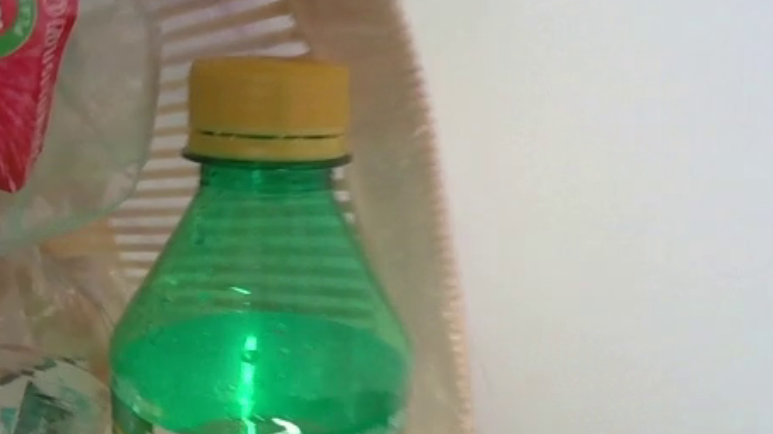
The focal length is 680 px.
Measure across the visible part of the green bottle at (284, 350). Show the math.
Actual span ≈ 5.9 cm
Opposite edges: (112, 350), (406, 350)
Apparent span = 406 - 112 = 294 px
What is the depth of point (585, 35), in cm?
36.5
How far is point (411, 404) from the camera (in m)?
0.161
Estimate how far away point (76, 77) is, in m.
0.092
